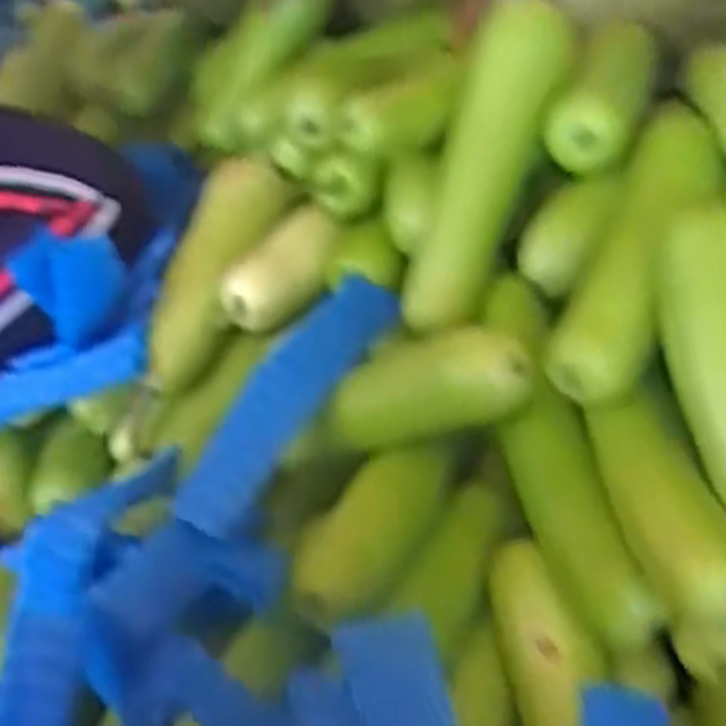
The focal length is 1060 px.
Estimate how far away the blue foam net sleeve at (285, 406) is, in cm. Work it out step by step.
Opposite edges: (372, 283), (189, 524)
Physical size: about 21.8 cm
Size in the image = sqrt((372 - 189)^2 + (524 - 283)^2) = 303 px
Depth = focal length * physical size / size in the image = 1060 * 21.8 / 303 = 76.3 cm
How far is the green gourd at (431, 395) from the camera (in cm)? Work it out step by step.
Opposite edges: (330, 409), (533, 361)
Physical size: about 14.1 cm
Size in the image = sqrt((533 - 330)^2 + (409 - 361)^2) = 209 px
Depth = focal length * physical size / size in the image = 1060 * 14.1 / 209 = 71.5 cm
